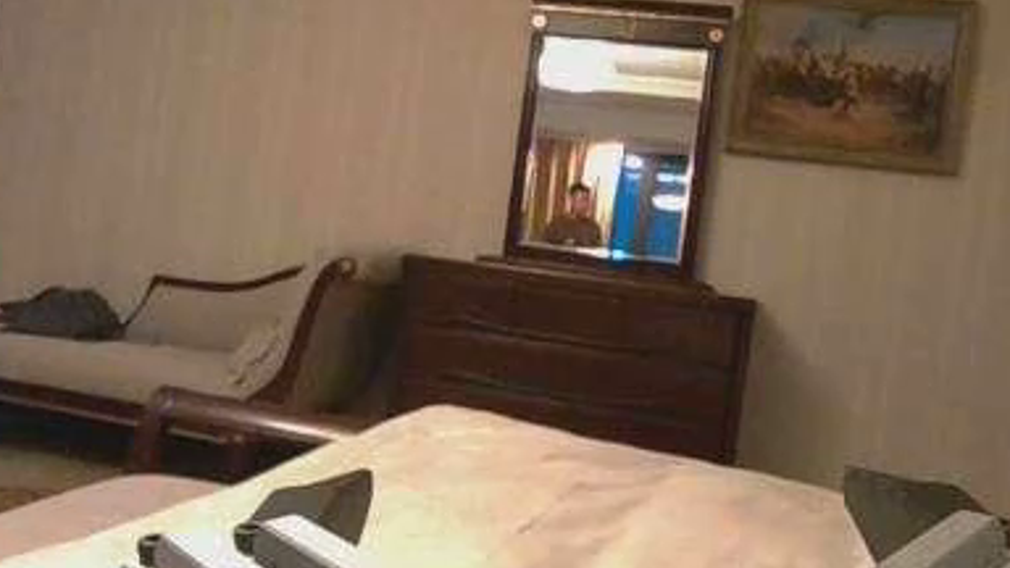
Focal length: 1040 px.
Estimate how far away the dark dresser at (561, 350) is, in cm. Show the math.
Real size ≈ 108.5 cm
Edge pixels: (402, 324), (742, 380)
Size in pixels = √((742 - 402)² + (380 - 324)²) = 345 px
Depth = focal length · real size / size in pixels = 1040 · 108.5 / 345 = 327.1 cm
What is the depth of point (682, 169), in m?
3.604
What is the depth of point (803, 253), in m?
3.546
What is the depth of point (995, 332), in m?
3.418
